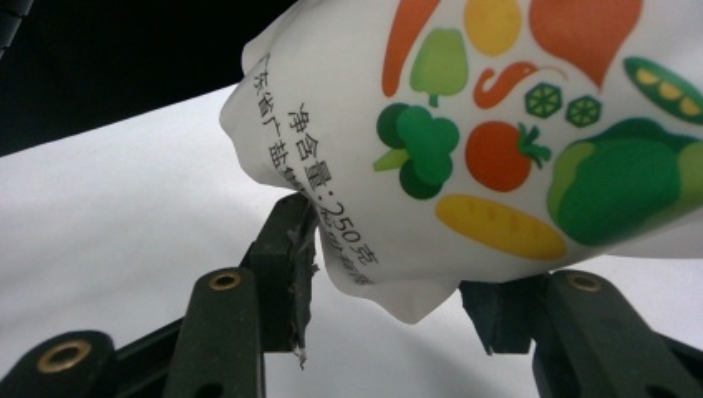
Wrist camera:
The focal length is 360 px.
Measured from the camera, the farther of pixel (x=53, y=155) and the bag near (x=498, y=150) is pixel (x=53, y=155).
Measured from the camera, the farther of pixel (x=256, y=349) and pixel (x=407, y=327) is pixel (x=407, y=327).
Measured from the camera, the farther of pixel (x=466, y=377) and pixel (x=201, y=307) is pixel (x=466, y=377).
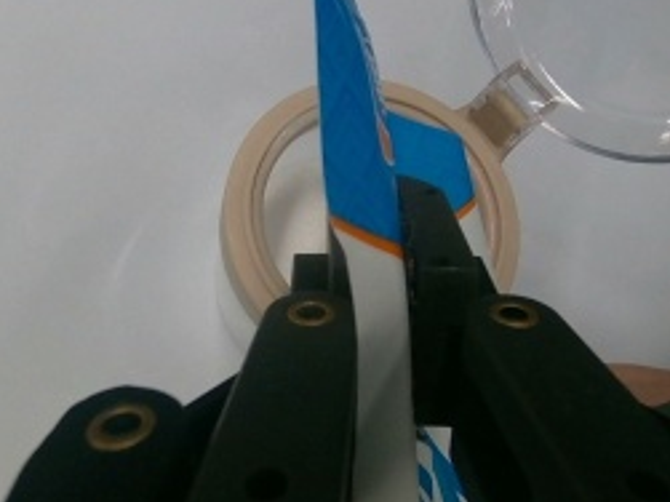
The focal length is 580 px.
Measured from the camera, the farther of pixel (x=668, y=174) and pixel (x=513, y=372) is pixel (x=668, y=174).
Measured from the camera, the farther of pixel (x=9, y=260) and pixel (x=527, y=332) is pixel (x=9, y=260).
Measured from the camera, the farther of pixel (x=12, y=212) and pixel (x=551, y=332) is pixel (x=12, y=212).
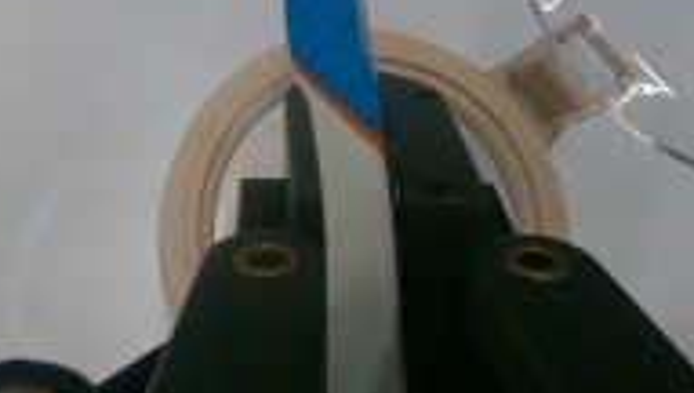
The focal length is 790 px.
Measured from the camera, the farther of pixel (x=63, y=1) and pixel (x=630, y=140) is pixel (x=630, y=140).
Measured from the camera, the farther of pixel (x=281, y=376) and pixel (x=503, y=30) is pixel (x=503, y=30).
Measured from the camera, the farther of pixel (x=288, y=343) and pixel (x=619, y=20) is pixel (x=619, y=20).
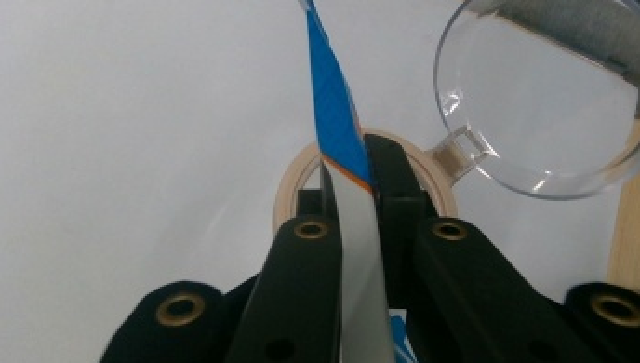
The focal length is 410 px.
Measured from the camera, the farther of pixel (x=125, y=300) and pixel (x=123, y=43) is pixel (x=123, y=43).
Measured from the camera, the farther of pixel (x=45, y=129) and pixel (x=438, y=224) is pixel (x=45, y=129).
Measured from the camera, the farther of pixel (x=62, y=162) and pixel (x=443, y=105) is pixel (x=62, y=162).
